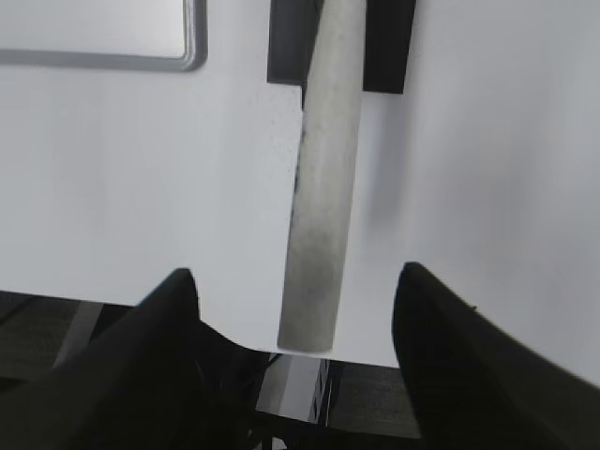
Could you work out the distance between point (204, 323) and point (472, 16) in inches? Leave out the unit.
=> 10.2
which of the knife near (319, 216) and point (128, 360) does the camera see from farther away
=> knife near (319, 216)
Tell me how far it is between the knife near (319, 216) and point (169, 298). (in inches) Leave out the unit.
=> 2.2
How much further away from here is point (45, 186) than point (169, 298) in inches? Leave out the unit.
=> 8.0
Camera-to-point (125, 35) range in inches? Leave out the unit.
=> 10.4
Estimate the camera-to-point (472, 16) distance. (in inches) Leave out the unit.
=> 9.8
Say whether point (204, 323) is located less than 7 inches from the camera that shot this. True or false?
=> false
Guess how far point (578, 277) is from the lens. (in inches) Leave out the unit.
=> 11.5
